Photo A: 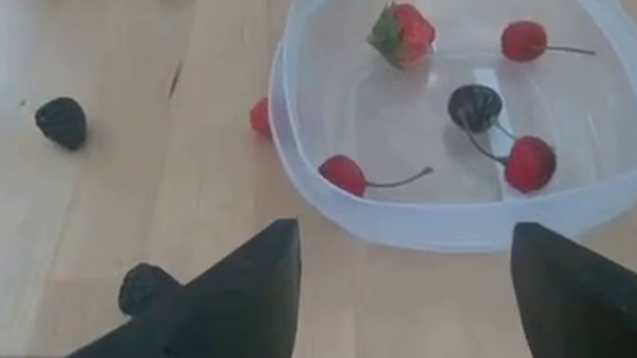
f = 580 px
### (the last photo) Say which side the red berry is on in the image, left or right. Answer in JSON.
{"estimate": "right"}

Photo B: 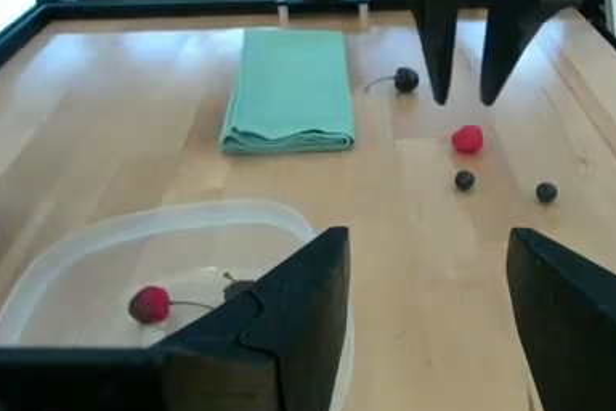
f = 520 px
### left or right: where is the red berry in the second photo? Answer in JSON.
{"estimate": "left"}

